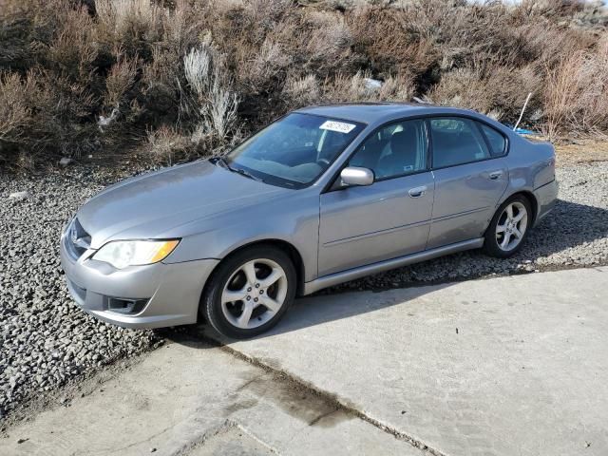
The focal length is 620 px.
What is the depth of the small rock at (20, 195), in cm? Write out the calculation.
Edges: (8, 197), (29, 195)
True size ≈ 23.8 cm
Size in pixels = √((29 − 8)² + (197 − 195)²) = 21 px
Distance = focal length × true size / size in pixels = 620 × 23.8 / 21 = 702.7 cm
